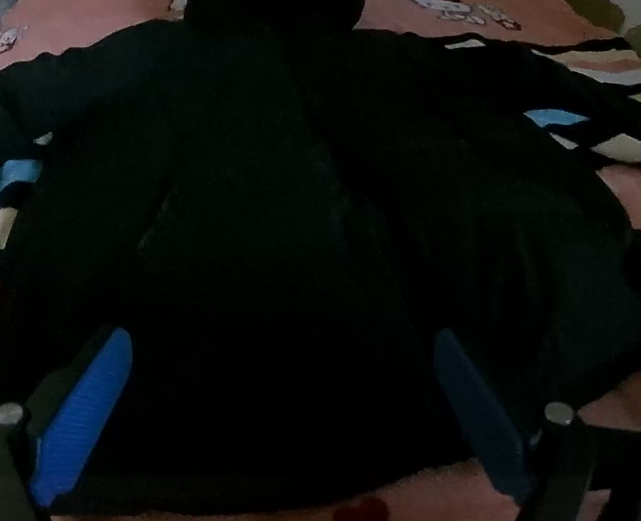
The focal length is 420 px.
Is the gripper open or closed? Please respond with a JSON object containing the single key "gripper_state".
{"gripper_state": "open"}
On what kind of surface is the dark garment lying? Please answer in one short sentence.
The dark garment is lying on a pink patterned fabric.
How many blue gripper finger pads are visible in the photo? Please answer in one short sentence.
Two blue gripper finger pads are visible.
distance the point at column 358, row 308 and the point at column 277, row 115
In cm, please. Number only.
23.7
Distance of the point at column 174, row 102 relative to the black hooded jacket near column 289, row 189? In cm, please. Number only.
18.6
